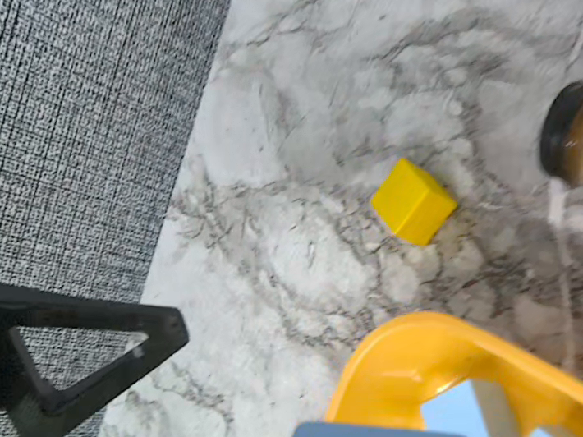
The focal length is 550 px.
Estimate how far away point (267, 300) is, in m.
0.415
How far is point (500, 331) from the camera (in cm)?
28.8
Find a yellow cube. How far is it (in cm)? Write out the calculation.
Location: (413, 203)
Opposite edges: (383, 183), (440, 226)
Span in the image = √((440 − 383)² + (226 − 183)²) = 71 px
Physical span ≈ 3.9 cm
Depth = focal length × physical span ÷ span in the image = 550 × 3.9 ÷ 71 = 30.2 cm
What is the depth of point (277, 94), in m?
0.453
